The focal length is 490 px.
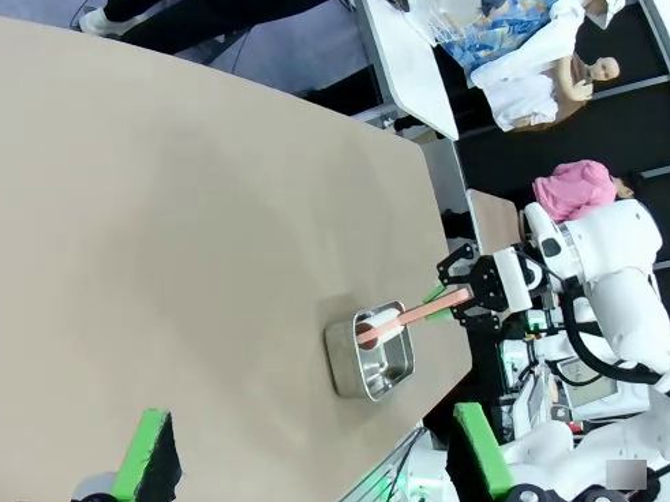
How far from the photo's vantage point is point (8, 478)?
280 mm

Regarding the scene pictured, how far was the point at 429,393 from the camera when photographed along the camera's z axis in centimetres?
94.7

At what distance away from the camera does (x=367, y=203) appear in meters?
0.906

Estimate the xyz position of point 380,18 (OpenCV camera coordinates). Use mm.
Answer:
(142, -700, 1379)

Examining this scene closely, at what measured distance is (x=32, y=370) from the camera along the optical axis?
12.77 inches

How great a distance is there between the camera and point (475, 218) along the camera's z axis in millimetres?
2122

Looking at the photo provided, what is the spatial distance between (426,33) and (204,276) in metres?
1.659

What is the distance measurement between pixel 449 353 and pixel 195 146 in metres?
0.777

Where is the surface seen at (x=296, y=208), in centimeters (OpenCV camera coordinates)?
(-5.4, -6.1, 70.0)

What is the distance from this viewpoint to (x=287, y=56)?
2.540 meters

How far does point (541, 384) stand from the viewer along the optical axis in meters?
2.591

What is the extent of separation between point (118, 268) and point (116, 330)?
58 mm

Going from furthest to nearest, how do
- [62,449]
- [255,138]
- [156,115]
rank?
[255,138], [156,115], [62,449]

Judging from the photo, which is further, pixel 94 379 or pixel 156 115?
pixel 156 115

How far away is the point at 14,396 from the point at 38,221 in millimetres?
145

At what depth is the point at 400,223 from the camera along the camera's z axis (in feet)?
3.354

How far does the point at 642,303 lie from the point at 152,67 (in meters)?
0.680

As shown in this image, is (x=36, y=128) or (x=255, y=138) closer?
(x=36, y=128)

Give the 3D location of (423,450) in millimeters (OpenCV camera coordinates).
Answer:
(221, 483, 1127)

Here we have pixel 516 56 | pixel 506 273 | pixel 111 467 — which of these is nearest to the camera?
pixel 111 467

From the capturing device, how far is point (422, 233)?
3.689 feet

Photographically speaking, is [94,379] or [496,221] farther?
[496,221]

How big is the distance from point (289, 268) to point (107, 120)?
1.005 ft
